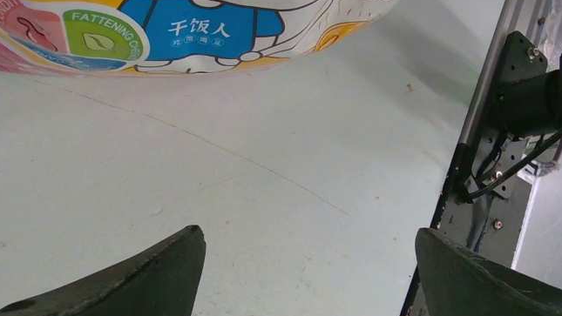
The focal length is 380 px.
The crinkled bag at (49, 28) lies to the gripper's left.
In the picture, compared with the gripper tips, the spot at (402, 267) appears lower.
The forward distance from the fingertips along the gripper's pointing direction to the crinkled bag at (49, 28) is 6 centimeters.
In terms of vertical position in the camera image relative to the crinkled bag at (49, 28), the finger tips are further down.
